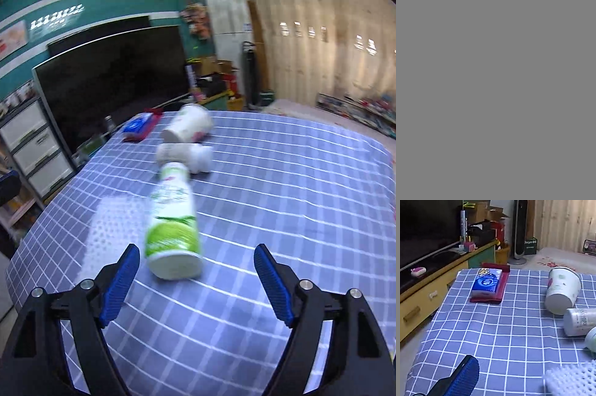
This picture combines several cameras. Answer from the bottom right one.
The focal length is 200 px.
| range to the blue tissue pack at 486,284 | 415 mm. |
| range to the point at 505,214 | 2342 mm. |
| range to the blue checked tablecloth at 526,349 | 294 mm. |
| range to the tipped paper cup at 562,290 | 343 mm. |
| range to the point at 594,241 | 2380 mm. |
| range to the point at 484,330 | 338 mm. |
